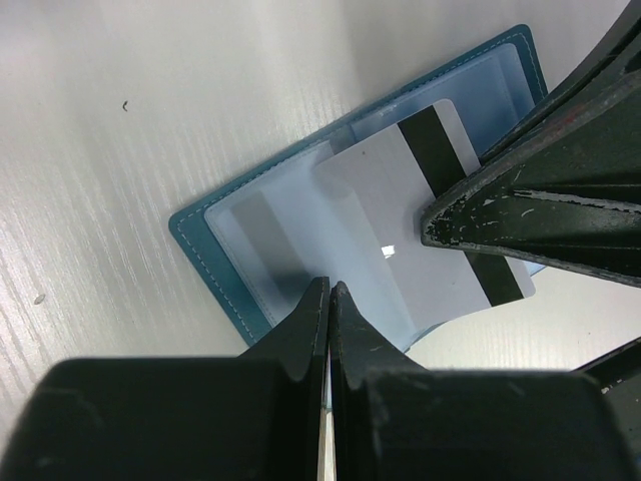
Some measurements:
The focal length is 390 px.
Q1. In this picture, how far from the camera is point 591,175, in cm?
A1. 11.3 centimeters

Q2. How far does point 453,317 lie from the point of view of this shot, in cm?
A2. 16.2 centimeters

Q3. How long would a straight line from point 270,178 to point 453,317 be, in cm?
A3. 9.3 centimeters

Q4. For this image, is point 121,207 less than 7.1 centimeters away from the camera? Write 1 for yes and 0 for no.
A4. 0

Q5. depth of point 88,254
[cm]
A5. 12.8 centimeters

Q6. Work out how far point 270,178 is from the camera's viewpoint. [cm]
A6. 14.4 centimeters

